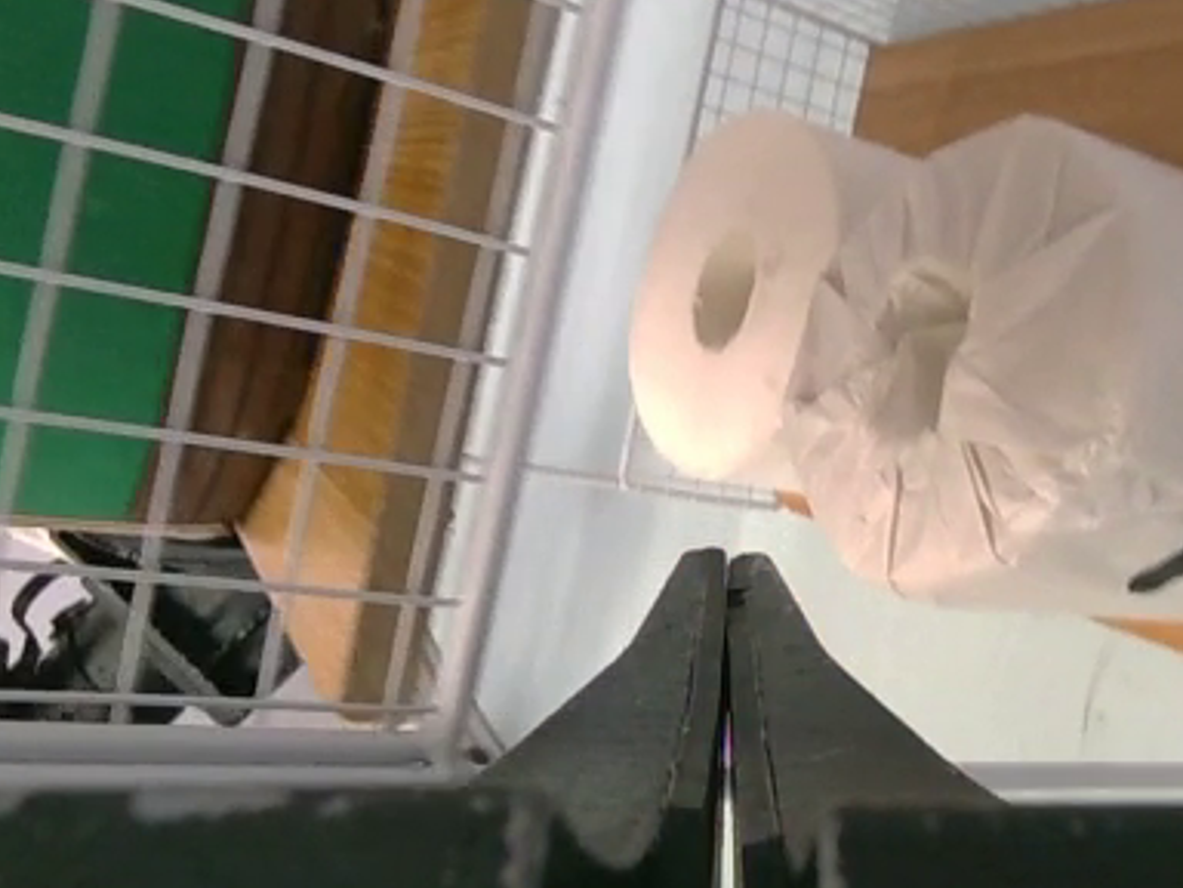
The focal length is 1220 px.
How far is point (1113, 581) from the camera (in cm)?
23.4
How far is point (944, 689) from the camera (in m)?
0.416
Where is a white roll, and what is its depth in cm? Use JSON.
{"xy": [743, 294], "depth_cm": 36.2}
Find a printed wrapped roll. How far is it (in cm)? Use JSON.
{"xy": [1129, 402], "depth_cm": 21.8}
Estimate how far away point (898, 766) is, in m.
0.081
